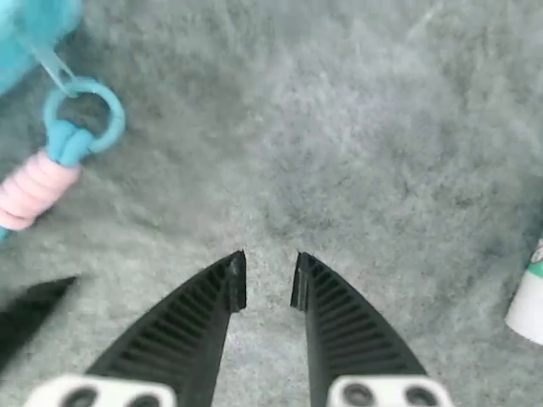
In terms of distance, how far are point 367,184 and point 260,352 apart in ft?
0.252

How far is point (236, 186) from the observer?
0.449ft

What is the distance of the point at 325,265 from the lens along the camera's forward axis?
4.81 inches

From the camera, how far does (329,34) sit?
0.416 feet

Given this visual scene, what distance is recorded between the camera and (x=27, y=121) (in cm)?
13.1

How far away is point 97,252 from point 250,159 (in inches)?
2.60

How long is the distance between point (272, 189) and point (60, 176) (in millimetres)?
74

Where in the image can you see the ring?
(83, 114)

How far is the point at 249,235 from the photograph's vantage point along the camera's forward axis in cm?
14.1

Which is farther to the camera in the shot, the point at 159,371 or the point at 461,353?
the point at 461,353

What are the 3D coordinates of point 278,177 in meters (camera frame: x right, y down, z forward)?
(0.000, -0.009, 0.136)

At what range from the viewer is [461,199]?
5.44 inches

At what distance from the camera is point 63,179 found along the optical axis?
5.28 inches

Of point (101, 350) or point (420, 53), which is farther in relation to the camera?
point (101, 350)

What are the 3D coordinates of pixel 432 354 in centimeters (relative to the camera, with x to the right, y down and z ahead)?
(5.9, 5.9, 15.0)

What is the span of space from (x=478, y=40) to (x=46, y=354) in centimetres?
19.6

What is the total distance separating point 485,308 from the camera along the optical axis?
146 mm

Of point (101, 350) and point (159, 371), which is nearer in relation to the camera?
point (159, 371)
